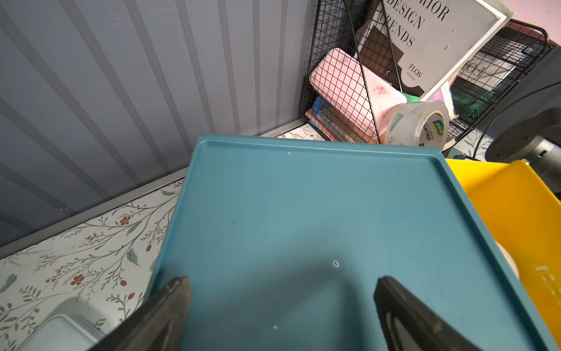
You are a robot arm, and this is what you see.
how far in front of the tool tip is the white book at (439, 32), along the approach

11.3 in from the fingertips.

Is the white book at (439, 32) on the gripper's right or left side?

Looks like right.

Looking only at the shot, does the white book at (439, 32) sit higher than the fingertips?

Yes.

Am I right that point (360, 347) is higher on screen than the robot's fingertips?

No.

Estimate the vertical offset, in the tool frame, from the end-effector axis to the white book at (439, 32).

I'd say 5.3 in up.

